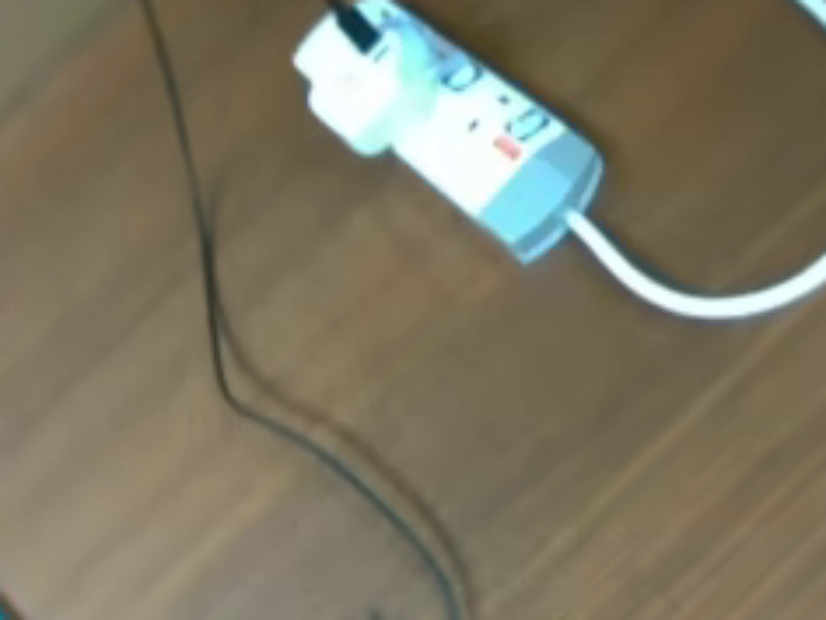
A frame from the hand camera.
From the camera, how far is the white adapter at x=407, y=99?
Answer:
59.1 cm
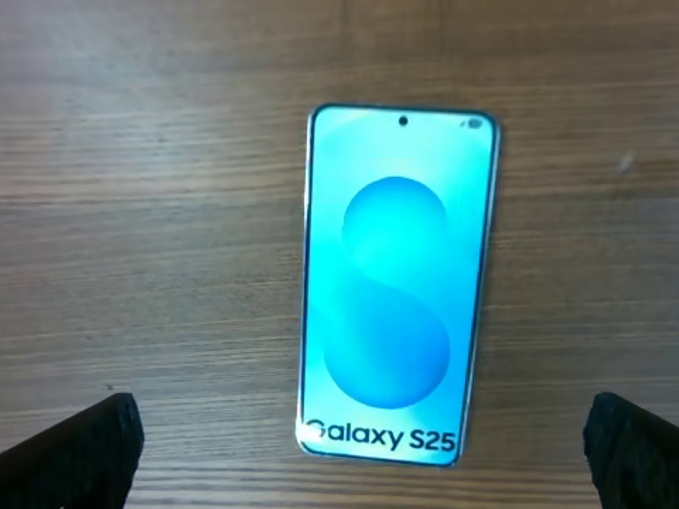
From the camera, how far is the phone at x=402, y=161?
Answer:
17.2 cm
